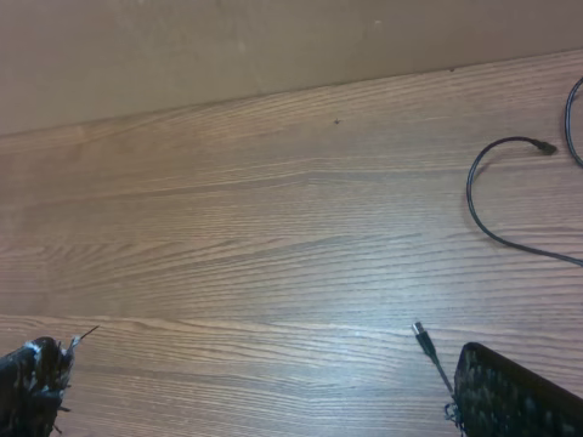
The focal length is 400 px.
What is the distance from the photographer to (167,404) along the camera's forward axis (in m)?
0.536

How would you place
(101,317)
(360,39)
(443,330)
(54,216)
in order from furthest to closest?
(54,216), (101,317), (360,39), (443,330)

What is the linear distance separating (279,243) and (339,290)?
109 mm

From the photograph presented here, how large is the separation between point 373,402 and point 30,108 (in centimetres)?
77.9

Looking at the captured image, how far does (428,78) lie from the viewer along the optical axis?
607 millimetres

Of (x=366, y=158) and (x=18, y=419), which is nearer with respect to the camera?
(x=18, y=419)

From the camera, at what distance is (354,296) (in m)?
0.525

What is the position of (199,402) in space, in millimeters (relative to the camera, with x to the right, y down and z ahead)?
(-125, 250, 527)

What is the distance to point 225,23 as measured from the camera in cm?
53.5

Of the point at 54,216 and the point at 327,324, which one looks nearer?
the point at 327,324

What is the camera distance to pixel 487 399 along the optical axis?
0.278ft

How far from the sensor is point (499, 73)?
58.1cm

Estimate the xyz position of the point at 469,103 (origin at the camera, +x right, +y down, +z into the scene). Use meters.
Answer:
(0.254, -0.164, 0.577)

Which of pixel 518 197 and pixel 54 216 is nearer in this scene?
pixel 518 197

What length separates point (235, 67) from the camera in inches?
24.23

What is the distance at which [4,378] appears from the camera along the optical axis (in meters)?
0.069

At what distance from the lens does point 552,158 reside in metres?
0.524

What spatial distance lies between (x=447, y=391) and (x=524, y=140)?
33.8cm

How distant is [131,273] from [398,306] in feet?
1.341

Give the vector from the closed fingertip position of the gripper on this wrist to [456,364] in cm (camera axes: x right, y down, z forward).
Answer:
(19.8, 13.7, 37.7)

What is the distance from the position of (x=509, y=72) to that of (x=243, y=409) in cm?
59.5

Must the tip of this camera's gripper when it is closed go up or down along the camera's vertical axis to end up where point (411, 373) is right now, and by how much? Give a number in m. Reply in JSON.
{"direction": "down", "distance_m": 0.151}

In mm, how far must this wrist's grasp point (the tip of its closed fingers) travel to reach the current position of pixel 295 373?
448

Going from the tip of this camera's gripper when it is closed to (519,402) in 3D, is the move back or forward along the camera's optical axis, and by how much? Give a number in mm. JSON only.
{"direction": "back", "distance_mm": 20}

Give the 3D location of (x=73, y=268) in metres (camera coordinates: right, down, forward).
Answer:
(-0.374, 0.087, 0.651)

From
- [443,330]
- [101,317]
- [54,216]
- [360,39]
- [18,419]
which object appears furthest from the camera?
[54,216]

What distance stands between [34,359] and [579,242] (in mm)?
566
